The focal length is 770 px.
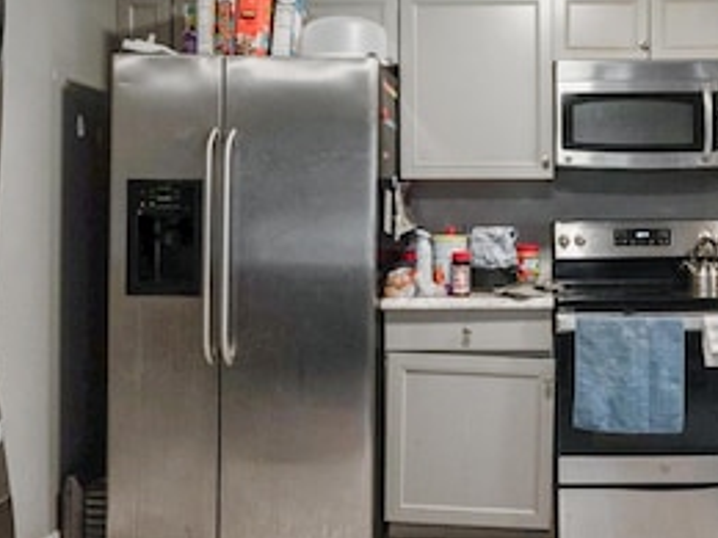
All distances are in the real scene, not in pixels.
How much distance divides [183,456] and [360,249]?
36.4 inches

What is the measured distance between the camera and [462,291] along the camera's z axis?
9.68 ft

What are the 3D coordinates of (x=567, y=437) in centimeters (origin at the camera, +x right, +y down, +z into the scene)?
(74, 60, 265)

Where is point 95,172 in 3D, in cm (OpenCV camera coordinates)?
(-97, -38, 323)

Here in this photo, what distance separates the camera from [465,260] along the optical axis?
9.75 ft

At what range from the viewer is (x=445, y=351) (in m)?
2.78

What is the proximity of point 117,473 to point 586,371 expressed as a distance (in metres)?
1.64

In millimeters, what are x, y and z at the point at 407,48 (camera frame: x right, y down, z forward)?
(214, -896, 3132)

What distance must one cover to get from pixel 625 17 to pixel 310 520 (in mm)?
2242

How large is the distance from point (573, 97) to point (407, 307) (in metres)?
1.05

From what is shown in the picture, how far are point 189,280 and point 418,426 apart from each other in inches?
36.9

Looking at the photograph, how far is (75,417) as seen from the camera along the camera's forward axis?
3137 millimetres

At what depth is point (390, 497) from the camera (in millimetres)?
2821

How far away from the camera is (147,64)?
2.79 metres

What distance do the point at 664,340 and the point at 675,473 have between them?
476mm

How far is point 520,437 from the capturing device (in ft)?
8.89

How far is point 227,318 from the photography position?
2681mm

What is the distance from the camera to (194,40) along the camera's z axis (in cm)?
302
